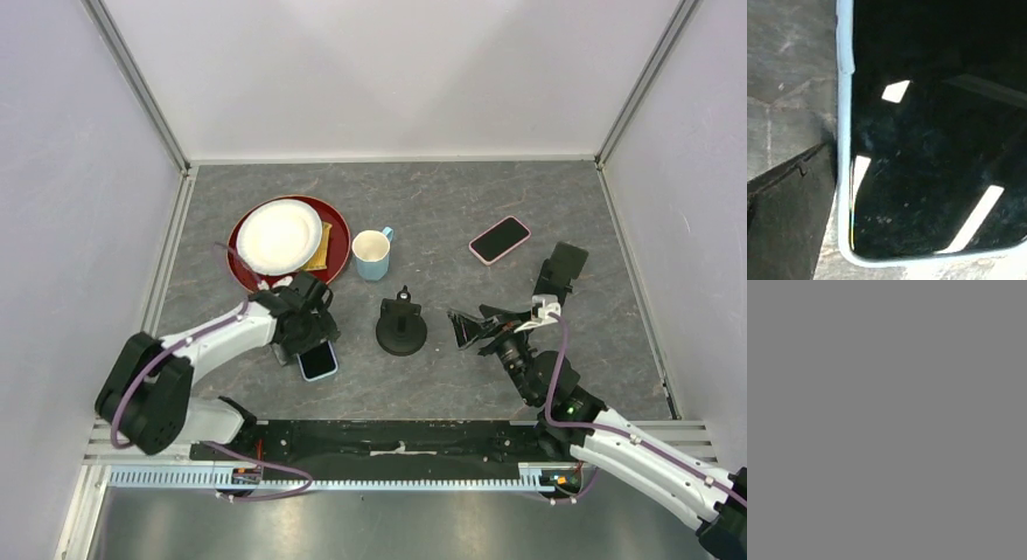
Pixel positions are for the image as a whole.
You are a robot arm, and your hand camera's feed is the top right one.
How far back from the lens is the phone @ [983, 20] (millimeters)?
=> 129 mm
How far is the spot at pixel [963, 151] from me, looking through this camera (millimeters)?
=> 159 mm
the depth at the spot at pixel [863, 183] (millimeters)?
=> 162 mm
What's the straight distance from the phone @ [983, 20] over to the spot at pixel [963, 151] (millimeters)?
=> 48 mm
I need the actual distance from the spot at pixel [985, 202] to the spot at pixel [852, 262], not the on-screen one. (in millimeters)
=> 57 mm
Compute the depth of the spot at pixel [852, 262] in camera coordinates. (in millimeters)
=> 195 mm
